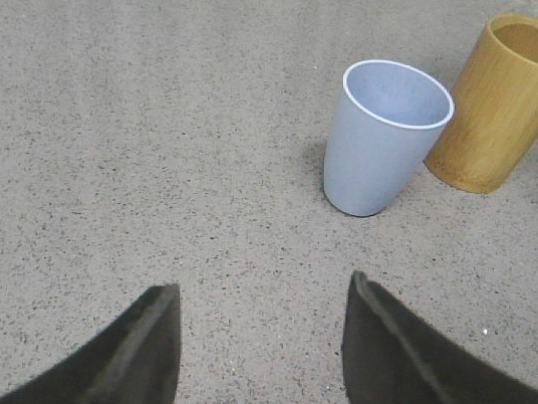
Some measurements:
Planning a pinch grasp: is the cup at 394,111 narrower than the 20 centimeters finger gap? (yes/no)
yes
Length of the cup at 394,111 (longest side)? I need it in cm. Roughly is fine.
around 12 centimeters
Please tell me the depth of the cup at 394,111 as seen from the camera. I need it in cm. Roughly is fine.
around 39 centimeters
